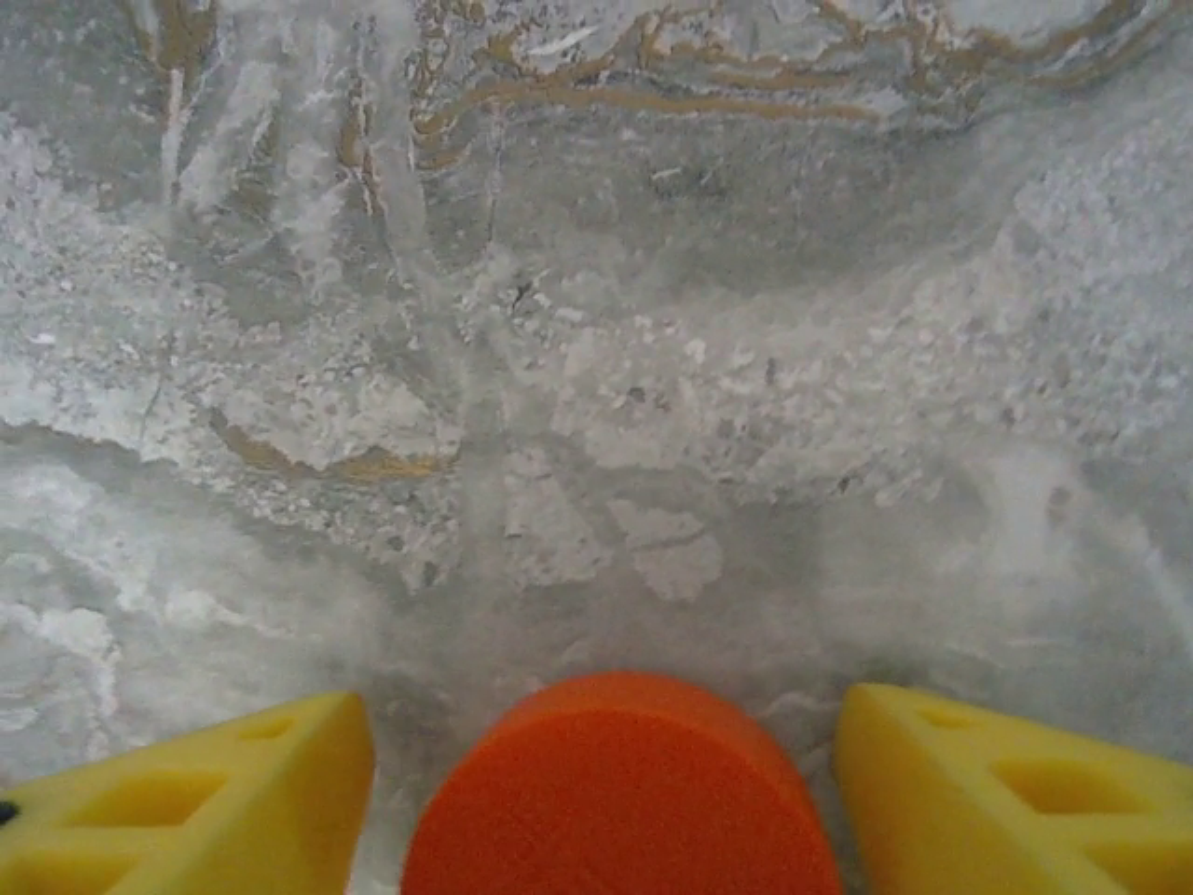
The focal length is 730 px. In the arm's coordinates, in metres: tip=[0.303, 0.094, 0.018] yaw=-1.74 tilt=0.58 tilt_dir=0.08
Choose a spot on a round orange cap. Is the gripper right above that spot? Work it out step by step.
Round orange cap: pixel (625, 804)
Where the gripper would land: (607, 724)
Offset right in the image ≈ 0.004 m
Offset up in the image ≈ -0.005 m
Image right, in the arm's axes = (cos(yaw), sin(yaw)) = (cos(-1.74), sin(-1.74)) = (-0.168, -0.986)
Image up, in the arm's axes = (-sin(yaw), cos(yaw)) = (0.986, -0.168)
Move = offset right × image right + offset up × image up = 0.004 × (-0.168, -0.986) + (-0.005) × (0.986, -0.168) = (-0.006, -0.003) m
New position = tip + move = (0.303, 0.094) + (-0.006, -0.003) = (0.297, 0.091) m
Length of the move = √((-0.006)² + (-0.003)²) = 0.007 m
Lined up (within 0.02 m)? 0.007 < 0.02, so yes
